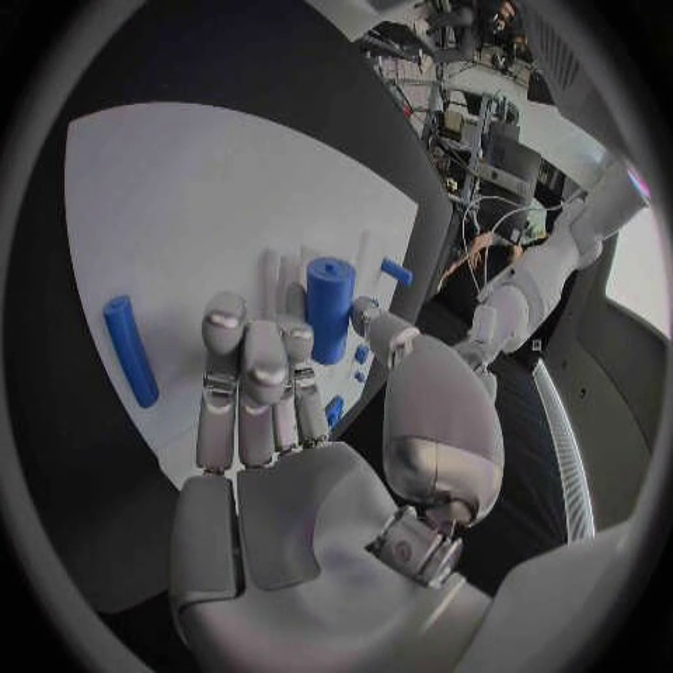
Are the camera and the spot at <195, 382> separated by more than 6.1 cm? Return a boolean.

true

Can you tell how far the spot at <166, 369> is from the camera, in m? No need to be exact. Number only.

0.09

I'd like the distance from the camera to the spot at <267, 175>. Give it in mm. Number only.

95

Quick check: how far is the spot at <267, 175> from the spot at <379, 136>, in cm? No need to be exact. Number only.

13

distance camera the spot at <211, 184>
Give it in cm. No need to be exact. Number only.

7

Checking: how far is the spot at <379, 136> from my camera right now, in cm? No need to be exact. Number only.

15

